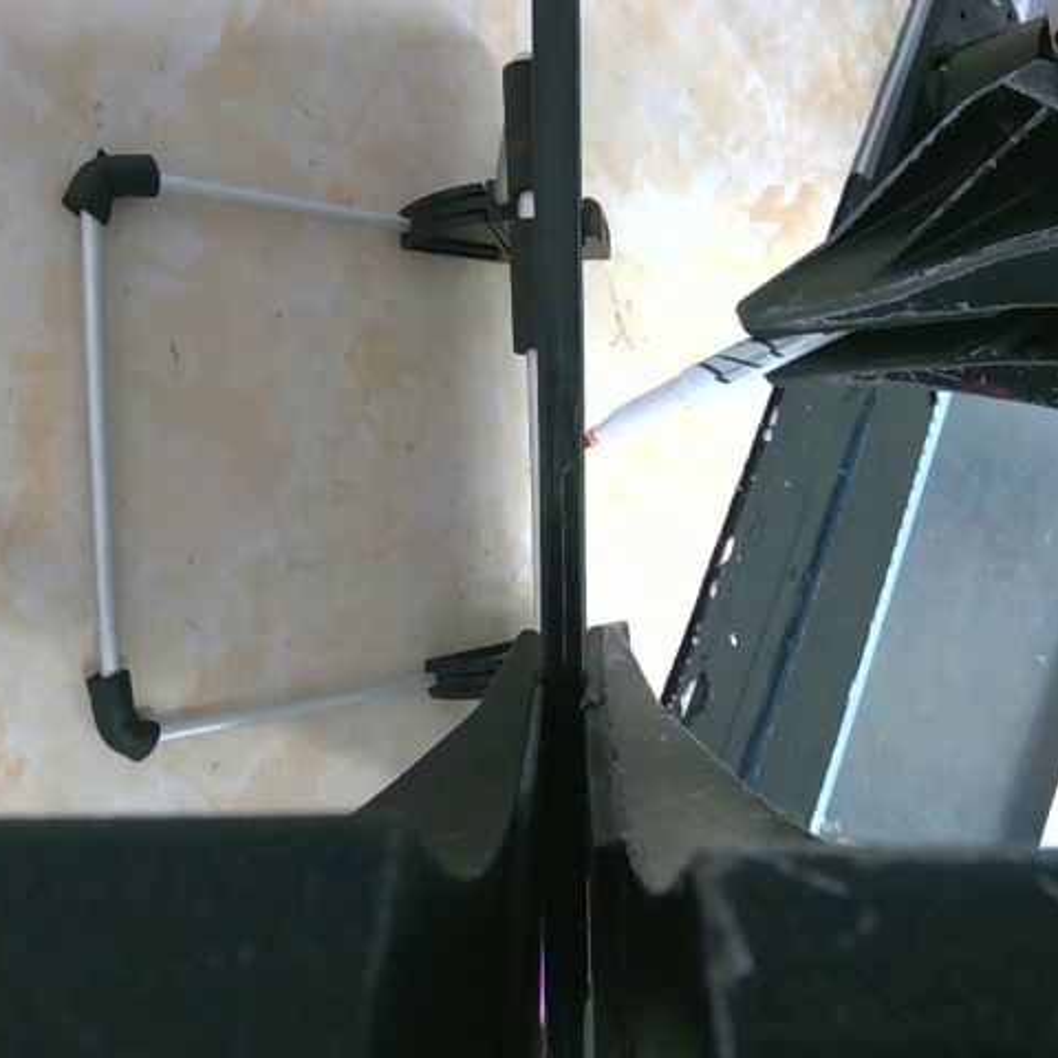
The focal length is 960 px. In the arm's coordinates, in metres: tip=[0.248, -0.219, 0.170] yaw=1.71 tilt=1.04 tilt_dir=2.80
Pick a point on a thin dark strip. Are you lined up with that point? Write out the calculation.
Thin dark strip: pixel (556, 331)
Where the gripper would land if lowered straight down: (226, 597)
Gap right in the picture ~ -0.023 m (as if seen from straight overhead; perspective puts the point's pixel right of the landing spot)
Gap up in the picture ~ 0.043 m
Picture right, in the arm's axes = (cos(yaw), sin(yaw)) = (cos(1.71), sin(1.71)) = (-0.139, 0.990)
Picture up, in the arm's axes = (-sin(yaw), cos(yaw)) = (-0.990, -0.139)
Move = gap right * picture right + gap up * picture up = -0.023 * (-0.139, 0.990) + 0.043 * (-0.990, -0.139) = (-0.039, -0.029) m
Target = tip + move = (0.248, -0.219) + (-0.039, -0.029) = (0.209, -0.248) m
Length of the move = sqrt((-0.039)**2 + (-0.029)**2) = 0.049 m
Lined up (within 0.02 m)? 0.049 >= 0.02, so no
